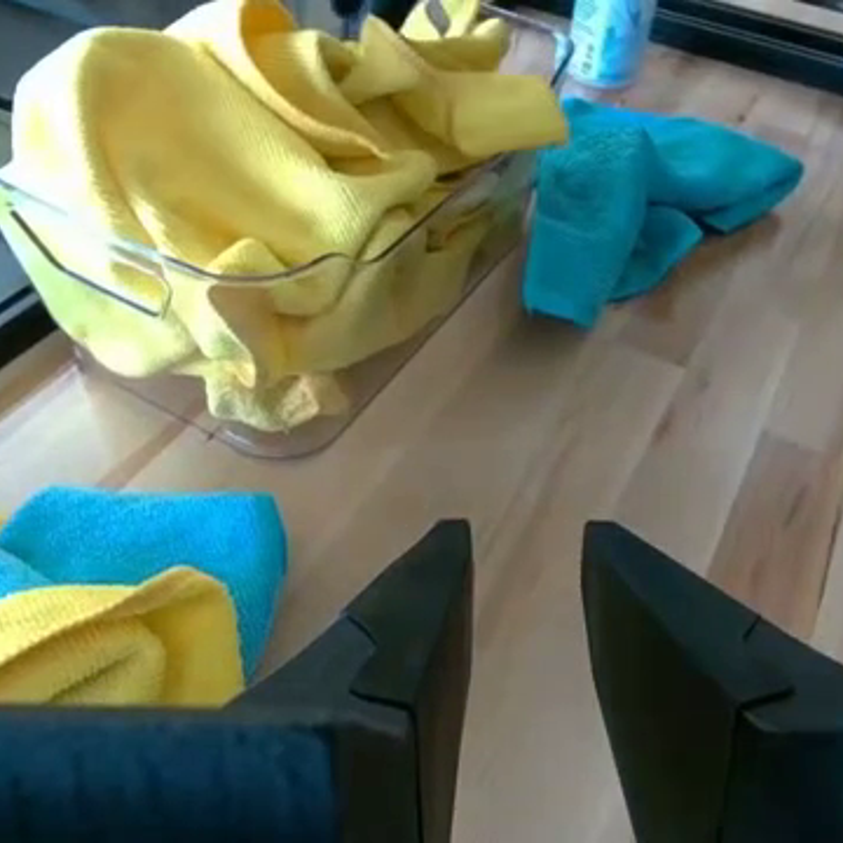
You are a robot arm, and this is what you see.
How does the yellow towel at pixel (64, 645) compare with the teal towel at pixel (656, 176) in distance from the camera? Answer farther or closer.
Answer: closer
Is the claw right of the teal towel at pixel (656, 176)? (Y/N)
Answer: N
Which way must the yellow towel at pixel (64, 645) move to be centred horizontally in the photo, right or left?
Answer: right
